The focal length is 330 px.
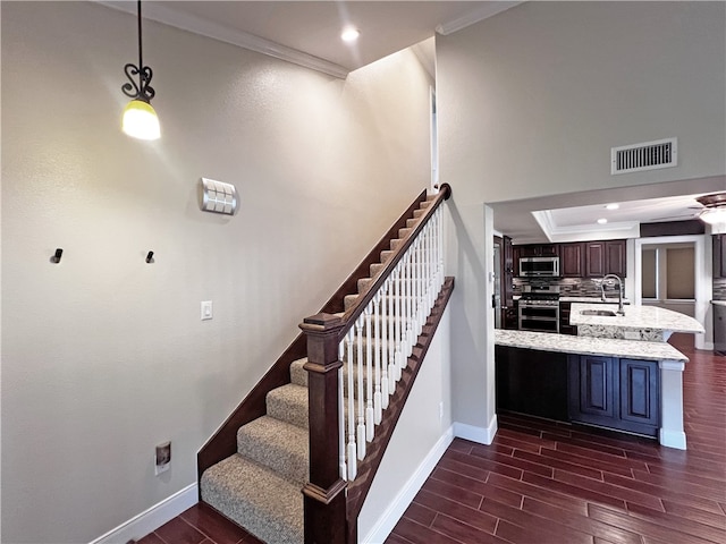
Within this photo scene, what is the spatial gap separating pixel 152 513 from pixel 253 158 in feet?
7.81

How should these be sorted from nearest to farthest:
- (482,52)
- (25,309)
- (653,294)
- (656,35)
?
(25,309), (656,35), (482,52), (653,294)

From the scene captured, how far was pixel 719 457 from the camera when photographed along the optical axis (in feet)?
8.38

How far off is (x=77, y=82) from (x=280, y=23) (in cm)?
137

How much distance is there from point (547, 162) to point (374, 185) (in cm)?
186

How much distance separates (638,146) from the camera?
2184 millimetres

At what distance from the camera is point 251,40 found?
246 cm

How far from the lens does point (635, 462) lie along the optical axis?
250 centimetres

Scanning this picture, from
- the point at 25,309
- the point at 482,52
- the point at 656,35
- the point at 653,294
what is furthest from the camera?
the point at 653,294

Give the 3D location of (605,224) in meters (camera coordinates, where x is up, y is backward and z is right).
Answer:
(0.93, -6.55, 4.78)

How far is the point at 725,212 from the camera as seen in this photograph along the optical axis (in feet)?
13.0

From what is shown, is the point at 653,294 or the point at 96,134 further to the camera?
the point at 653,294

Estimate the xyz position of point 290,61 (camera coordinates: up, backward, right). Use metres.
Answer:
(1.79, -2.82, -0.61)

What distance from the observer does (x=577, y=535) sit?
182cm

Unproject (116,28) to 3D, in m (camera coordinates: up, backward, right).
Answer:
(1.32, -1.80, -1.34)

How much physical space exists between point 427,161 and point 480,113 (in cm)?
239

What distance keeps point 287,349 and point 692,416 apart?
399cm

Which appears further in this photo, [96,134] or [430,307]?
[430,307]

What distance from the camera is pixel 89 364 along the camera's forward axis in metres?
1.71

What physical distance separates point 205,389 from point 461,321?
2.07 meters

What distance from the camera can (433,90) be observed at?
5.47 metres

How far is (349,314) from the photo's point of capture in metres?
1.62

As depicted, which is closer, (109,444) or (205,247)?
(109,444)
